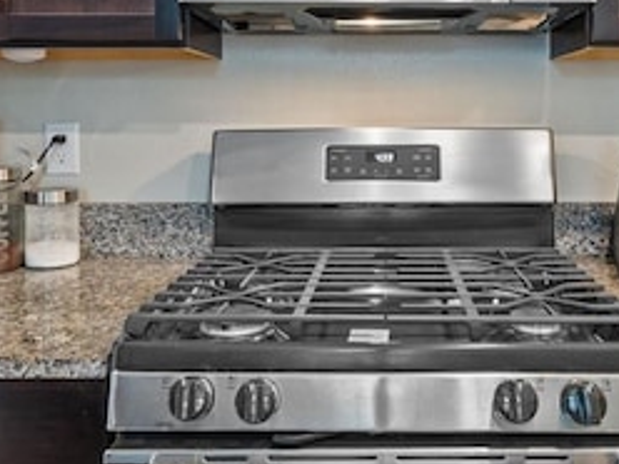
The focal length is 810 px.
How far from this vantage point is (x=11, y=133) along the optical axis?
1.90m

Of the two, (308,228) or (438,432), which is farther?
(308,228)

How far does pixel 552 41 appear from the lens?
1751 mm

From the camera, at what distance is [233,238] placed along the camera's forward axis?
181 cm

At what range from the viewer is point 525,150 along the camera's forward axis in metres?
1.71

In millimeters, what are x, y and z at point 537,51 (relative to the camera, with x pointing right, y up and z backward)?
(520, 412, -1775)

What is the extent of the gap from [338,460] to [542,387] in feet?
0.96

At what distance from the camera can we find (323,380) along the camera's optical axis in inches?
44.7

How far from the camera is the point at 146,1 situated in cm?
149

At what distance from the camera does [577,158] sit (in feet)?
5.90

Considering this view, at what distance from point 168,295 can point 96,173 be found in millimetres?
635

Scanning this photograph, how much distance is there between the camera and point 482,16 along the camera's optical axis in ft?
5.10

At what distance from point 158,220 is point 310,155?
39cm

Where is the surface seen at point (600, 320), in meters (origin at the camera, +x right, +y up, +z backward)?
(0.42, -0.13, -1.17)

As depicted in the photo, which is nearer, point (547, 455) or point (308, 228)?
point (547, 455)

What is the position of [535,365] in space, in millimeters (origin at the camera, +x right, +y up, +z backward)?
(309, -178, -1112)

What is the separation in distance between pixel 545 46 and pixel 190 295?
38.7 inches

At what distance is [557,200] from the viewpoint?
179cm

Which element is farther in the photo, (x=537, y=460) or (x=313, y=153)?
(x=313, y=153)

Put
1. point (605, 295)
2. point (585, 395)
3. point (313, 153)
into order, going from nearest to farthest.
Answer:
1. point (585, 395)
2. point (605, 295)
3. point (313, 153)

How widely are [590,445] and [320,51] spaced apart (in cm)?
105

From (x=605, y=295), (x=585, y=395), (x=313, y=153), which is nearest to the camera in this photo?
(x=585, y=395)

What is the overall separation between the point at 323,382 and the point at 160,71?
99 cm
